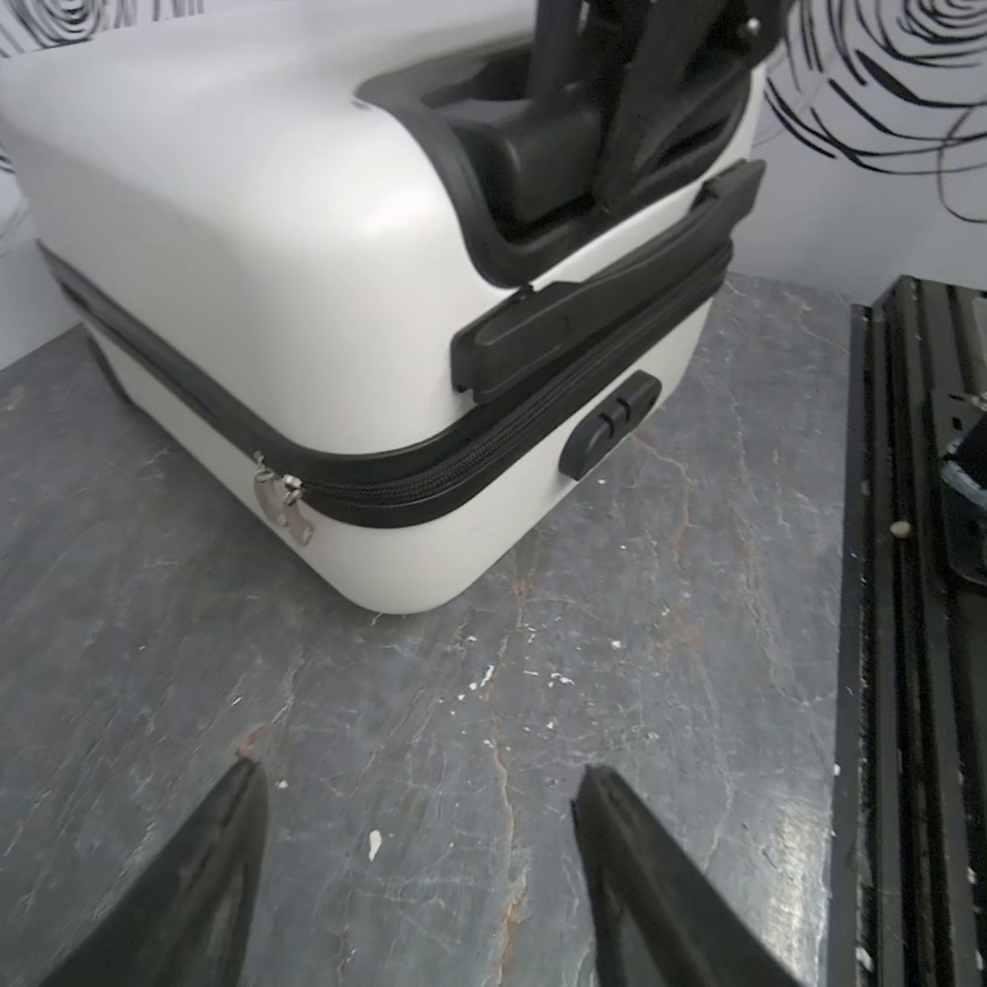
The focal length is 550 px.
> so is the suitcase at column 386, row 220 left of the tool tip or what
yes
> Teleop check — nudging the hand 7.3 centimeters forward, would it still be short of the suitcase at column 386, row 220?
yes
